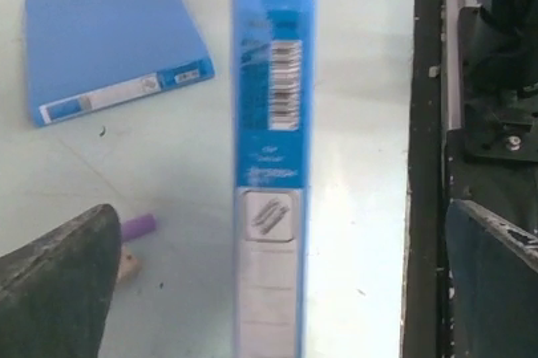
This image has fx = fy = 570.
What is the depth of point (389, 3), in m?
0.586
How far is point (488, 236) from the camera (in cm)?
12.0
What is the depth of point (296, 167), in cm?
14.0
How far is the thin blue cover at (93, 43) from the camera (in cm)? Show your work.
Real size ≈ 15.9 cm
Edges: (26, 63), (190, 16)
Size in pixels = √((190 - 26)² + (63 - 16)²) = 171 px
Depth = focal length × real size / size in pixels = 570 × 15.9 / 171 = 53.0 cm
